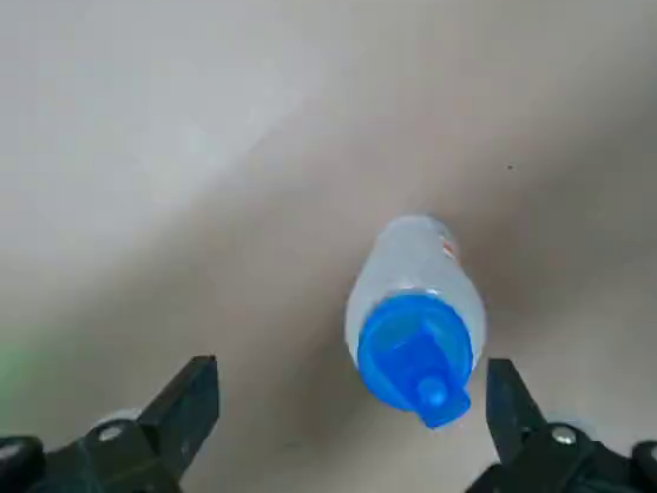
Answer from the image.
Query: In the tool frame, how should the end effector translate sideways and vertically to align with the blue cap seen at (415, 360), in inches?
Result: 1.0 in right / 1.0 in down
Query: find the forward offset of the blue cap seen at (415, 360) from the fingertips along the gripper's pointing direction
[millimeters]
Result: approx. 59 mm
